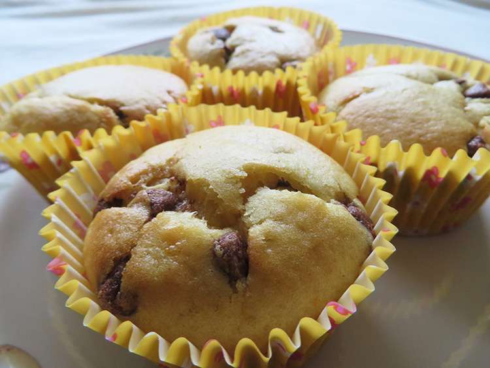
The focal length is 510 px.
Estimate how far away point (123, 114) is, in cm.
16.3
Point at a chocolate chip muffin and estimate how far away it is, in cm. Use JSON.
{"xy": [227, 235], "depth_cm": 11.3}
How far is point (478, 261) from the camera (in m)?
0.144
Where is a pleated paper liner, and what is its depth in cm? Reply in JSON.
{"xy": [255, 82], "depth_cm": 18.3}
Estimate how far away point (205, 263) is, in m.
0.110
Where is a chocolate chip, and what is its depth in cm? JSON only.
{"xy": [114, 291], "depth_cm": 11.1}
